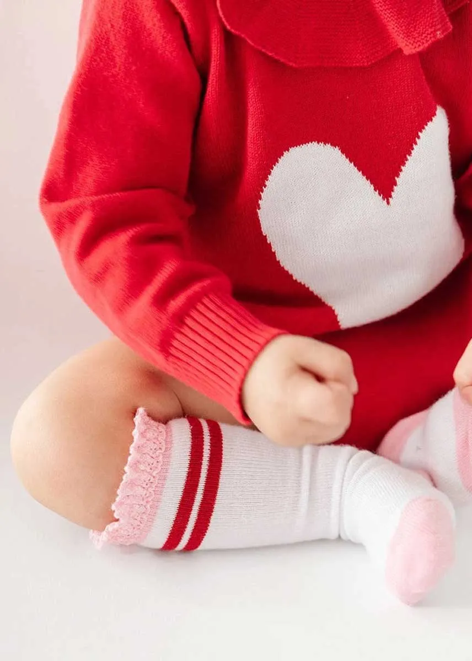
Estimate the camera's range to the white sock near (277, 499). Answer in centimetres. -> 73.9
What's the z-distance of the surface at (335, 97) from the camera, in centimetres? -> 72.7
the surface at (333, 378) further than 100 cm from cam -> no
i need the depth for the surface at (147, 322)
Answer in centimetres. -> 68.5
distance from camera to the surface at (212, 280), in centimetres? -> 69.0
How far is the surface at (212, 280) located from the white sock near (277, 499), in centimetres? -> 13.1
